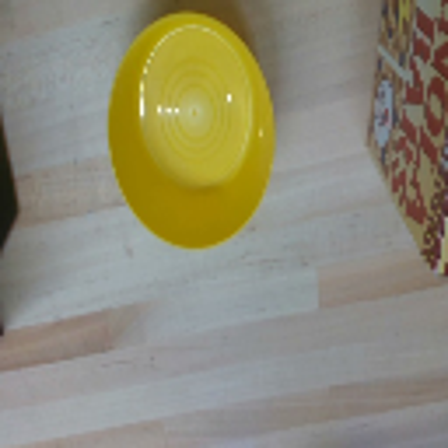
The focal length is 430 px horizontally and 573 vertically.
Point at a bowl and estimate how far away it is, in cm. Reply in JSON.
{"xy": [190, 127], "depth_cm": 33.9}
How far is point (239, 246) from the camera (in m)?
0.38
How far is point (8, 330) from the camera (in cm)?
41.1
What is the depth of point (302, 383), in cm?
43.5
